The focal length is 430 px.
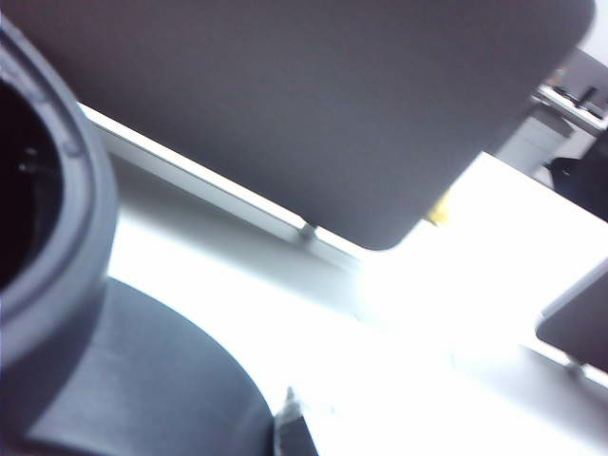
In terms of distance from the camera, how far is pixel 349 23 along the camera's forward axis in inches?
14.65

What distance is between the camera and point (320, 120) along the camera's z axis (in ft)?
1.415

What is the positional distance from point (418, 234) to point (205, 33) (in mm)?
430

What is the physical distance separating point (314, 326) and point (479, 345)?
23.1cm

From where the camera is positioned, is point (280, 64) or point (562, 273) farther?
point (562, 273)

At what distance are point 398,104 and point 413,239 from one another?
0.293 metres

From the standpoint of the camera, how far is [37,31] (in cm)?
42.6

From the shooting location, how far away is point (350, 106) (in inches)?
16.43

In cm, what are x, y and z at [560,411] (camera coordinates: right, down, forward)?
(29.5, 21.7, 50.8)

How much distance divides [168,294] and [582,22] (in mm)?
407

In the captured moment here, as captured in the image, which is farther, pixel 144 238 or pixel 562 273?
pixel 562 273

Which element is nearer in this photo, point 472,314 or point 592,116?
point 472,314

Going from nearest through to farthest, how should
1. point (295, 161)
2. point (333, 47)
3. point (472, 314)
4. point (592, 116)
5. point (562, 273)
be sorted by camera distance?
1. point (333, 47)
2. point (295, 161)
3. point (472, 314)
4. point (562, 273)
5. point (592, 116)

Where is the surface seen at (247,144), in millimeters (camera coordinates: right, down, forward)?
(-67, -88, 465)

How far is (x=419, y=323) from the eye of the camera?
0.510 metres

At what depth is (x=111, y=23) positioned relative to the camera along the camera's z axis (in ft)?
1.340

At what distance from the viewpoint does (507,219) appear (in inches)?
35.59

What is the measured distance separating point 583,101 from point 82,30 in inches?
151.00

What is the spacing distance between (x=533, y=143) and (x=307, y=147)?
364.4 cm

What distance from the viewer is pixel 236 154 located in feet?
1.561

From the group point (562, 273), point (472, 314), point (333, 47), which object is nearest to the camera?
point (333, 47)

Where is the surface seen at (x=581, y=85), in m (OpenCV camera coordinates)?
(2.118, -1.102, 3.369)

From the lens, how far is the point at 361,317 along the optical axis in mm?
472
